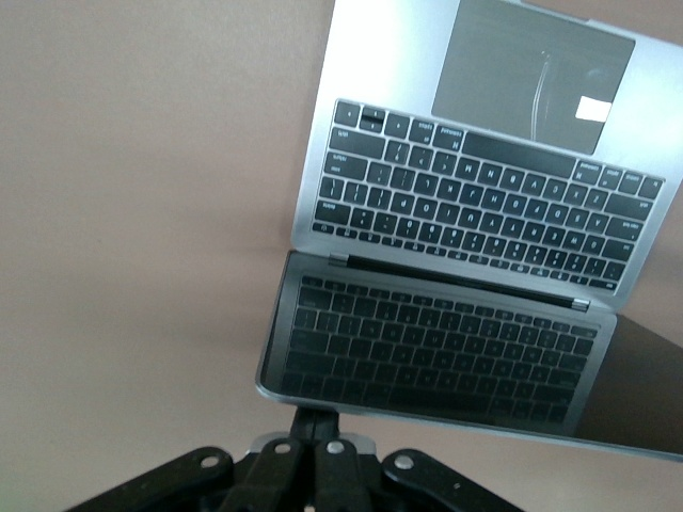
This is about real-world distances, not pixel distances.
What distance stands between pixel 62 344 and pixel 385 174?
30.4 centimetres

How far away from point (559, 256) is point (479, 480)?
246mm

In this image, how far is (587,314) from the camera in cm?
34.9

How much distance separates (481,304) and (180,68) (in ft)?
0.916

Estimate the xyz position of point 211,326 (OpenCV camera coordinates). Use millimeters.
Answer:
(-113, 56, 351)

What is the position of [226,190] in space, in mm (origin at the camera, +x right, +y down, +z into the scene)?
(-91, -54, 318)

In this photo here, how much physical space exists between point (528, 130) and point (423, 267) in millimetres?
132

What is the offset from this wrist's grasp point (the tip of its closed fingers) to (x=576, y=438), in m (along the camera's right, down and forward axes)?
(0.110, 0.014, 0.011)

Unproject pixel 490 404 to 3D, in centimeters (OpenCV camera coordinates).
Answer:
(6.7, 6.6, 18.8)

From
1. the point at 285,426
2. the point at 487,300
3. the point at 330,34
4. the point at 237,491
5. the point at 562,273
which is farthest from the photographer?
the point at 285,426

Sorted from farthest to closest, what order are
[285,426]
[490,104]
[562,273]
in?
[285,426]
[562,273]
[490,104]

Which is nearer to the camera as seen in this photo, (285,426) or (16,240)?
(16,240)

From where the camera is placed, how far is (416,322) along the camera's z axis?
0.258 meters

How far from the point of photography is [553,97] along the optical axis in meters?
0.307

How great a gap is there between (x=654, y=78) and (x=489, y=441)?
34.4 cm

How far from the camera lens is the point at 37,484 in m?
0.389

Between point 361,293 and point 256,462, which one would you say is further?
point 361,293

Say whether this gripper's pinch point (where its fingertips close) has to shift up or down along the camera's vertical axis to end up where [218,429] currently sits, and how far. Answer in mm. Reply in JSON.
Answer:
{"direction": "down", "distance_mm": 95}

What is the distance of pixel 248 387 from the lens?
37.2cm

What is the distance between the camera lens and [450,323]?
268 millimetres

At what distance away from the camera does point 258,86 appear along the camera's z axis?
11.68 inches

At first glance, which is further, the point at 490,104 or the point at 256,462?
the point at 490,104

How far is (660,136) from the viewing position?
1.058 feet

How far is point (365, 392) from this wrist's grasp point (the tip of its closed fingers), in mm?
24

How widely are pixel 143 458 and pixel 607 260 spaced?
1.501ft

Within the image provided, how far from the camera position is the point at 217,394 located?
372mm

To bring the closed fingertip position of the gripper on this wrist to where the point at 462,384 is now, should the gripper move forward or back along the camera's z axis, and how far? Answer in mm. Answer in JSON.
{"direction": "forward", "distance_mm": 35}
